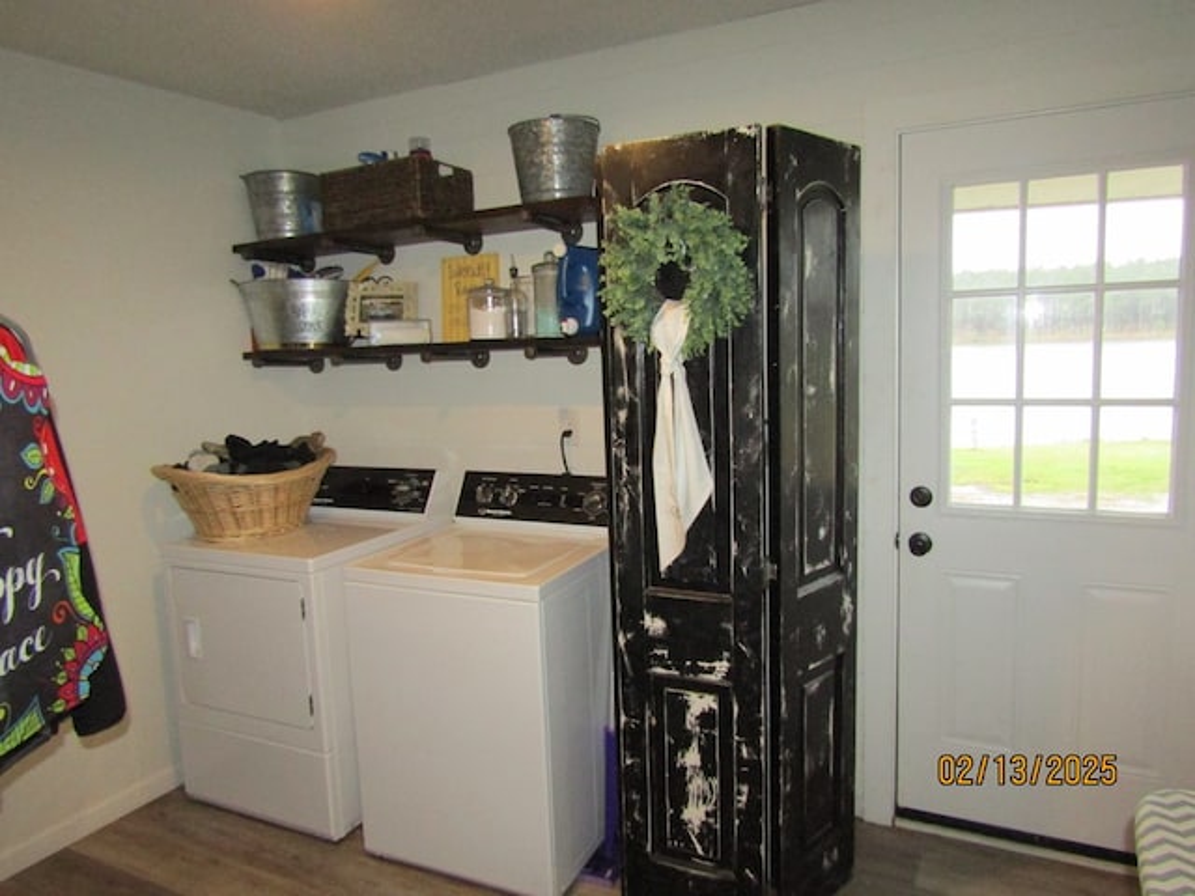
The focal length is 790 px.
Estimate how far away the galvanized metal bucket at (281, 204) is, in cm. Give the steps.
Opposite edges: (248, 204), (321, 204)
Actual size ≈ 26.7 cm
Size in the image = 321 − 248 = 73 px
Distance from the camera = focal length × actual size / size in the image = 790 × 26.7 / 73 = 288.9 cm
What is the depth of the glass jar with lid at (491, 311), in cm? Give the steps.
Opposite edges: (489, 283), (489, 340)
Actual size ≈ 18.8 cm
Size in the image = 340 − 283 = 57 px
Distance from the camera = focal length × actual size / size in the image = 790 × 18.8 / 57 = 260.6 cm
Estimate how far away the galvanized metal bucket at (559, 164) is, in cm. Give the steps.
Opposite edges: (507, 134), (600, 134)
Actual size ≈ 28.1 cm
Size in the image = 600 − 507 = 93 px
Distance from the camera = focal length × actual size / size in the image = 790 × 28.1 / 93 = 238.7 cm
